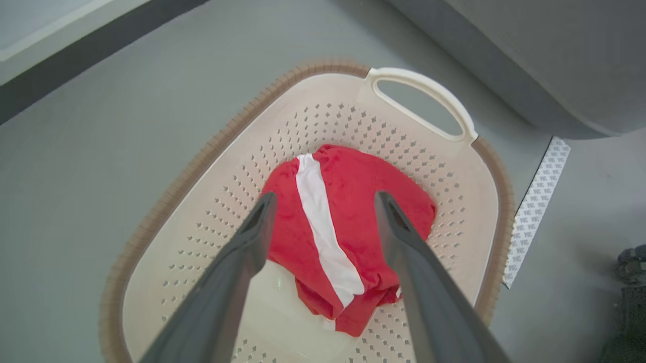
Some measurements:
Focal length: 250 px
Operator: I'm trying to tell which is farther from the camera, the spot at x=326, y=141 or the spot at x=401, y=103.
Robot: the spot at x=401, y=103
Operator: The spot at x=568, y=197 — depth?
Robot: 389 millimetres
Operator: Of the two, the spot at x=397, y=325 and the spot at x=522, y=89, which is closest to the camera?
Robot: the spot at x=397, y=325
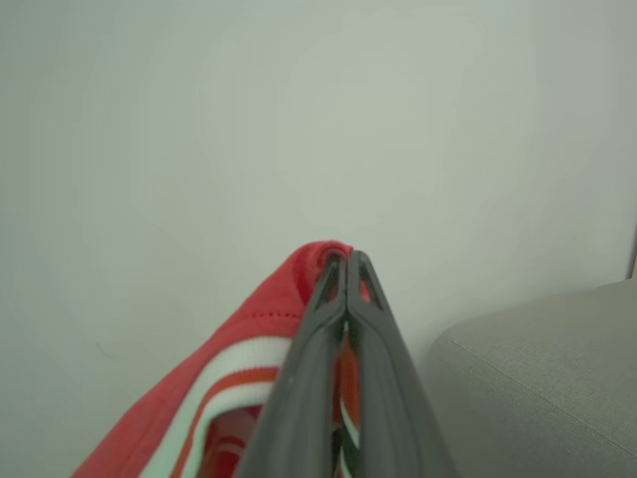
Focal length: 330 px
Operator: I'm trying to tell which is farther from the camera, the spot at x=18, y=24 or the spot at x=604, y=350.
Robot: the spot at x=604, y=350
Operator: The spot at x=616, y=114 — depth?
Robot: 981 millimetres
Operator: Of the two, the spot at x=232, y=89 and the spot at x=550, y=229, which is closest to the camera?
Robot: the spot at x=232, y=89
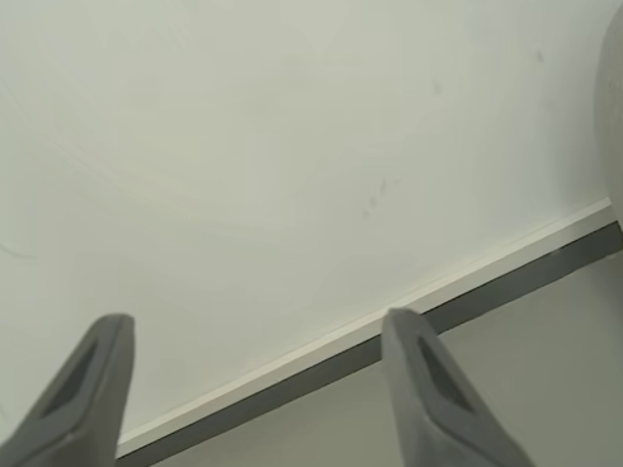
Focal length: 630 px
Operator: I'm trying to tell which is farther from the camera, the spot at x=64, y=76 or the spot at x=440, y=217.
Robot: the spot at x=440, y=217
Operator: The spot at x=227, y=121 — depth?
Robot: 589 millimetres
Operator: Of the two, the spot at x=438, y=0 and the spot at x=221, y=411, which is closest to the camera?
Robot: the spot at x=438, y=0
